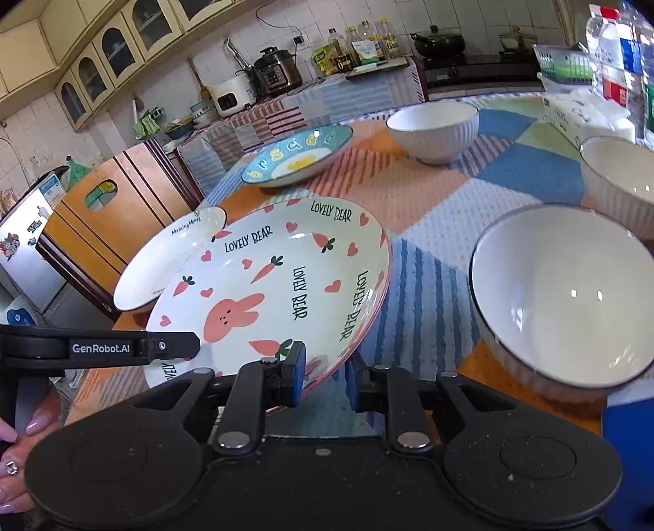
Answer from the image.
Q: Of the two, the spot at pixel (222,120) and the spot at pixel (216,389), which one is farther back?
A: The spot at pixel (222,120).
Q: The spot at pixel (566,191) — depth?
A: 0.225 metres.
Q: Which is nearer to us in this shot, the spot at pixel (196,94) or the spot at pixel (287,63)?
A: The spot at pixel (287,63).
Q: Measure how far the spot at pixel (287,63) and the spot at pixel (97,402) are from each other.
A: 1.667 metres.
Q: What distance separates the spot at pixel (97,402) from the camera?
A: 0.267 metres.
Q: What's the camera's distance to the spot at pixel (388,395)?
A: 0.078 metres.
